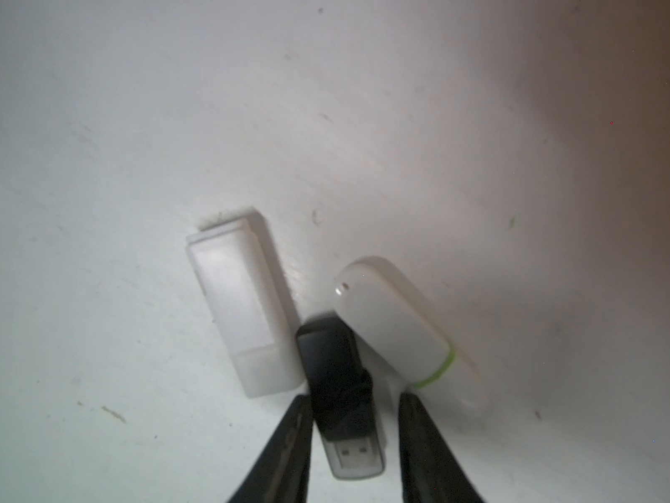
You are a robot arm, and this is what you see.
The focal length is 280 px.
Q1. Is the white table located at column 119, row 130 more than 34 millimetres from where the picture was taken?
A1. yes

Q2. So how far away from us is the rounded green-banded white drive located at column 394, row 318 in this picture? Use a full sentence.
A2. The distance from the camera to the rounded green-banded white drive located at column 394, row 318 is 82 millimetres.

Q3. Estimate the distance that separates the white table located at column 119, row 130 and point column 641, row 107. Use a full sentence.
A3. The distance of the white table located at column 119, row 130 from point column 641, row 107 is about 131 millimetres.

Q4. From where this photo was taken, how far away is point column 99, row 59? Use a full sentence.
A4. The distance from the camera to point column 99, row 59 is 73 millimetres.

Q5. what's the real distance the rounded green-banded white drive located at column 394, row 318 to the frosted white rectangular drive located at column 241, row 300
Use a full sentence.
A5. The vector from the rounded green-banded white drive located at column 394, row 318 to the frosted white rectangular drive located at column 241, row 300 has a length of 45 millimetres.

